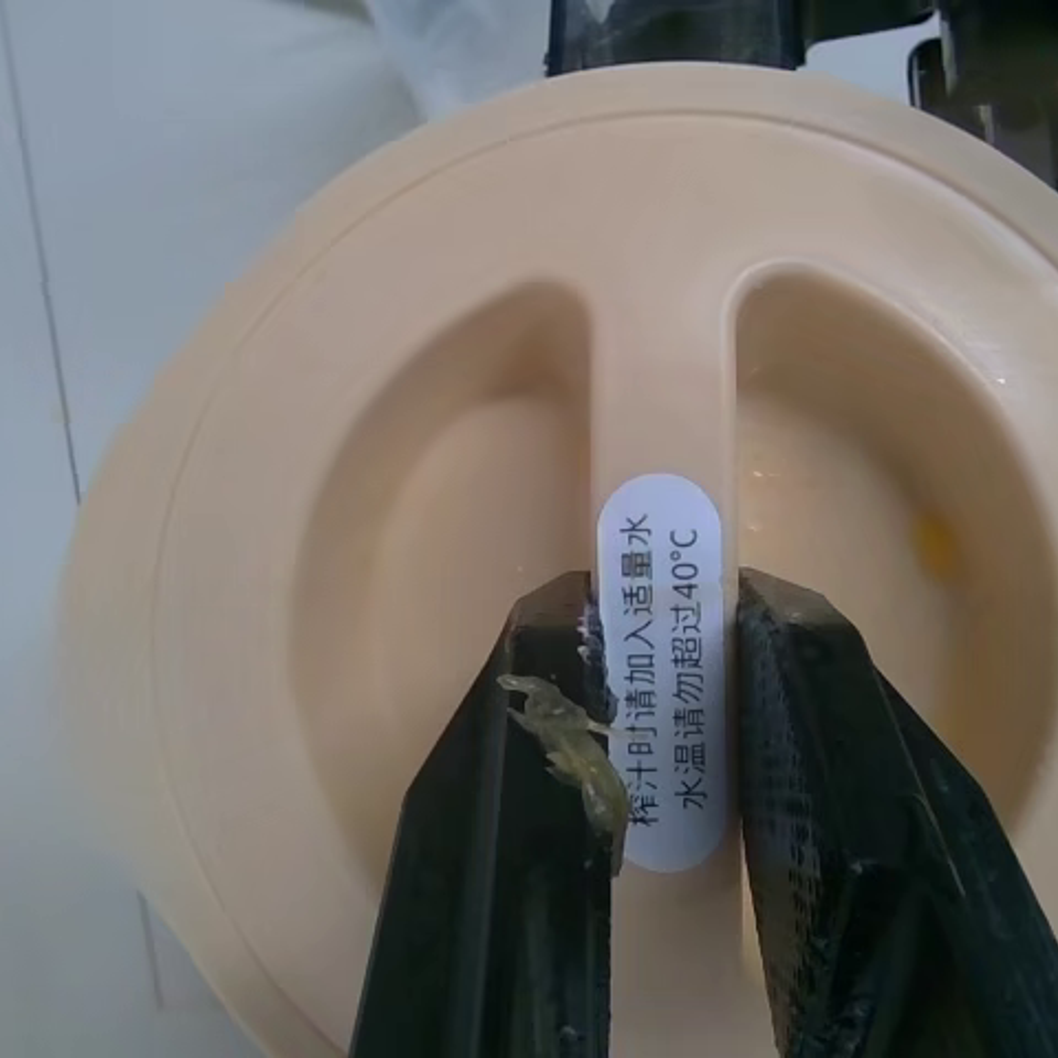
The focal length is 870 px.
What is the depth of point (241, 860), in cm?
9.8
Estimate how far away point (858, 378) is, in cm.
11.1
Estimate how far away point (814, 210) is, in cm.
10.5
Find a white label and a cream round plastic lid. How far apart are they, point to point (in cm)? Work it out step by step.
White label: at (657, 527), depth ≈ 9.1 cm
Cream round plastic lid: at (757, 285), depth ≈ 10.4 cm
Gap across the image ≈ 3.2 cm
Depth gap = 10.4 - 9.1 = 1.3 cm
Total distance = √(gap across the image² + depth gap²) = √(3.2² + 1.3²) = 3.5 cm
